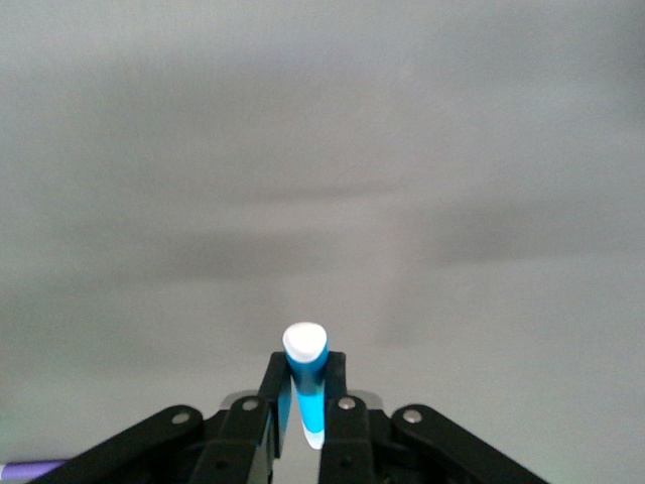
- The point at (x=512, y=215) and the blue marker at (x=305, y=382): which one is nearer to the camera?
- the blue marker at (x=305, y=382)
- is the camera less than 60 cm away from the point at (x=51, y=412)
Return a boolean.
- true
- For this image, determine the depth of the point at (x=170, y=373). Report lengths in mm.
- 344 mm
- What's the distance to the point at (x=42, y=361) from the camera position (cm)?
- 33.9 cm
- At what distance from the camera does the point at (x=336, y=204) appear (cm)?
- 24.6 cm
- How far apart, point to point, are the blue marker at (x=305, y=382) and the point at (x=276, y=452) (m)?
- 0.028 m
